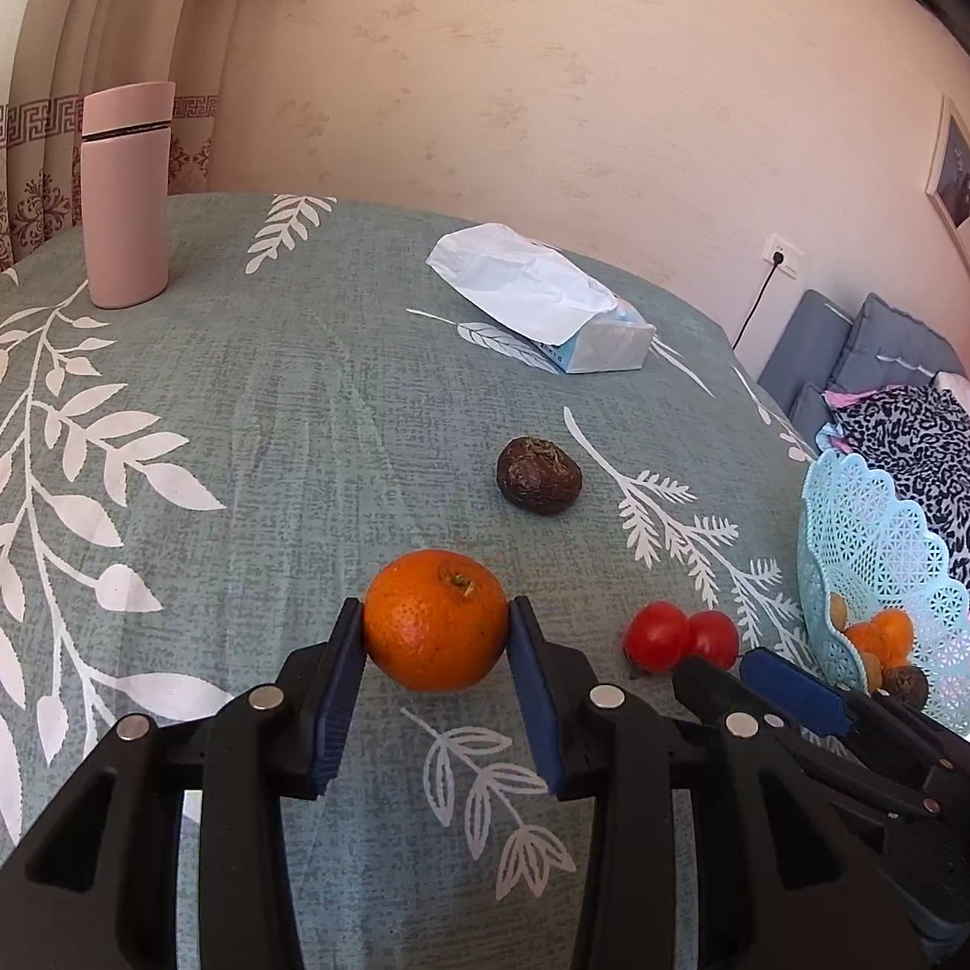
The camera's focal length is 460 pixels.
If a box is put right beside the orange at [434, 611] on its left-hand side in the picture, is it horizontally closer to the pink bottle at [124, 169] than the orange at [434, 611] is? Answer: yes
If pixel size alone were used to judge real size, would that method overestimate or underestimate the orange at [434, 611] relative to the pink bottle at [124, 169]? Answer: overestimate
As the camera sees it, on which side, left or right, is the orange at [434, 611] free to be touched without a sideways swipe also catching the pink bottle at [124, 169]? Answer: right
Which fits the blank to make this true, closer to or farther from: 'the orange at [434, 611] is ___ the camera than the pink bottle at [124, 169]'? Answer: closer to
